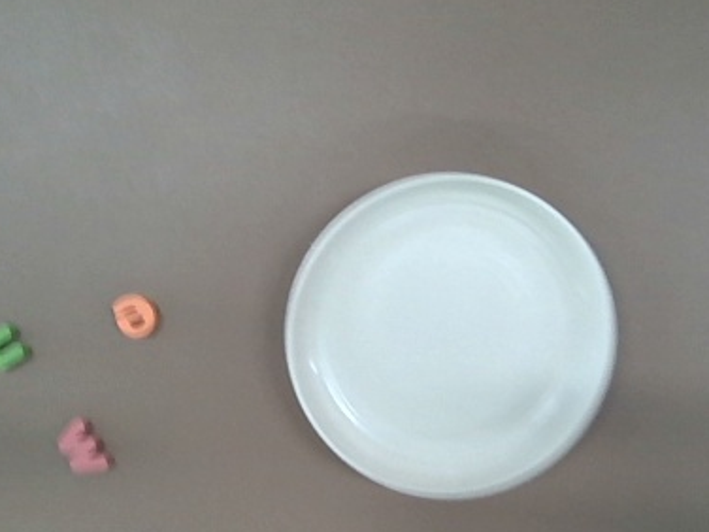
Question: Give me the width of the plate at (449, 329), please. Use m. Just the number.
Answer: 0.201

